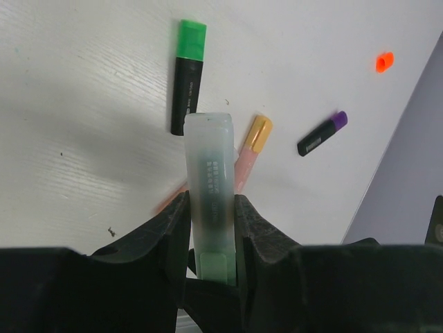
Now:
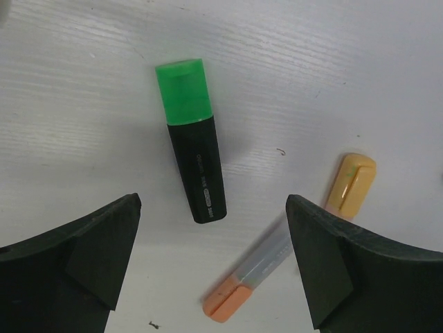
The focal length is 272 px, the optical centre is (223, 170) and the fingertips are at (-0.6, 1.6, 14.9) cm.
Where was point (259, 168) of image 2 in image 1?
[214, 109]
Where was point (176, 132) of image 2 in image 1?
[181, 62]
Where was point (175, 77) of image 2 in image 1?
[191, 28]
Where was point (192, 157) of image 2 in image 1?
[187, 81]
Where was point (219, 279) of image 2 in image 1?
[168, 195]
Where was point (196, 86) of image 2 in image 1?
[200, 39]
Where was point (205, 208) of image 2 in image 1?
[182, 123]
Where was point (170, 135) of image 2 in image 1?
[175, 64]
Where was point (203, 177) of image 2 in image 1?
[189, 99]
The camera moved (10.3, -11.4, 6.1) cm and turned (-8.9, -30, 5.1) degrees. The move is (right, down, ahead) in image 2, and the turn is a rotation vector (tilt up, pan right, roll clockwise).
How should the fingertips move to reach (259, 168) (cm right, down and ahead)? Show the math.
Match in image 1: (214, 109)
Lens distortion: small
With the camera's turn undone = (214, 109) rotated by (8.9, 30, -5.1) degrees = (363, 44)
Shift in y = 44 − 168 = -124 px
Pixels from centre = 44 − 170 = -126 px
Depth = (focal length × move down − pixels from centre × move ahead) ÷ shift = (272 × (-11.4) − (-126) × 6.1) ÷ (-124) = (-3100.8 − (-768.6)) ÷ (-124) = -2332.2 ÷ (-124) = 18.8 cm
Right of the camera = (x − centre x) × depth ÷ focal length = (259 − 223) × 18.8 ÷ 272 = 2.5 cm
Down from the camera = (y − centre y) × depth ÷ focal length = (168 − 170) × 18.8 ÷ 272 = -0.1 cm
Offset = (right, down, depth) − fingertips = (2.5, -0.1, 18.8) − (-0.6, 1.6, 14.9) = (3.1, -1.7, 3.9) cm
Would the fingertips close on that exact spot? no
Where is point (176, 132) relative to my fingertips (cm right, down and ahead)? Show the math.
Match in image 1: (181, 62)
Lens distortion: small
With the camera's turn undone = (181, 62) rotated by (8.9, 30, -5.1) degrees = (318, -1)
Shift in x = 318 − 176 = 142 px
Pixels from centre = 318 − 223 = 95 px
Depth = (focal length × move right − pixels from centre × move ahead) ÷ shift = (272 × 10.3 − 95 × 6.1) ÷ 142 = (2801.6 − 579.5) ÷ 142 = 2222.1 ÷ 142 = 15.6 cm
Right of the camera = (x − centre x) × depth ÷ focal length = (176 − 223) × 15.6 ÷ 272 = -2.7 cm
Down from the camera = (y − centre y) × depth ÷ focal length = (132 − 170) × 15.6 ÷ 272 = -2.2 cm
Offset = (right, down, depth) − fingertips = (-2.7, -2.2, 15.6) − (-0.6, 1.6, 14.9) = (-2.1, -3.8, 0.7) cm
Would the fingertips close on that exact spot? no
